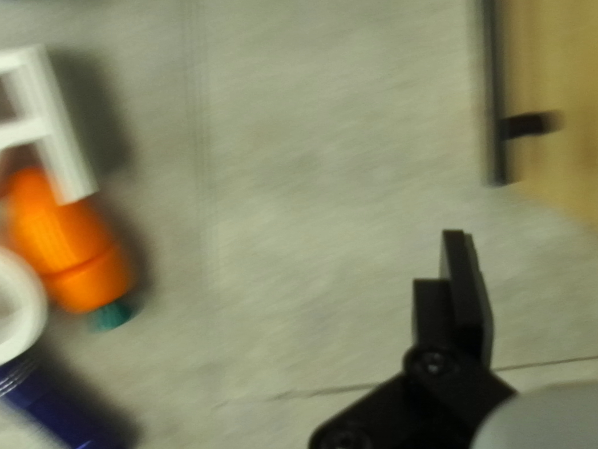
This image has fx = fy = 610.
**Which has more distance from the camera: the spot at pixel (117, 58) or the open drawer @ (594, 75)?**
The spot at pixel (117, 58) is farther.

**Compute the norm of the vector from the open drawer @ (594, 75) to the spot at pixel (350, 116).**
Straight line: 13.4 cm.

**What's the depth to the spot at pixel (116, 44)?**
The camera is 30.4 cm from the spot at pixel (116, 44).

